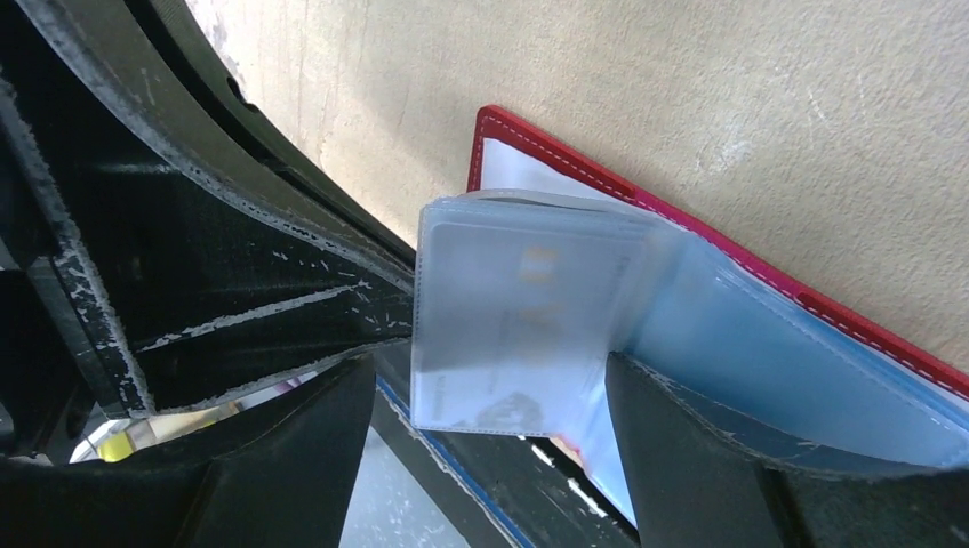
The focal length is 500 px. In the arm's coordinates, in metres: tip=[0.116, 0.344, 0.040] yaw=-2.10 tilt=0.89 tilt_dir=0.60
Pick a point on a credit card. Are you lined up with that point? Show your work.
Credit card: pixel (515, 308)
Going straight down, the gripper lands at: (487, 368)
Error right in the picture: about 0.010 m
Error up in the picture: about 0.024 m
Picture right, in the arm's axes = (cos(yaw), sin(yaw)) = (cos(-2.10), sin(-2.10)) = (-0.505, -0.863)
Picture up, in the arm's axes = (-sin(yaw), cos(yaw)) = (0.863, -0.505)
Move = error right * picture right + error up * picture up = 0.010 * (-0.505, -0.863) + 0.024 * (0.863, -0.505) = (0.016, -0.021) m
Target = tip + move = (0.116, 0.344) + (0.016, -0.021) = (0.132, 0.323) m
Distance to move = sqrt(0.016^2 + (-0.021)^2) = 0.026 m
Lined up (within 0.02 m)? 0.026 >= 0.02, so no
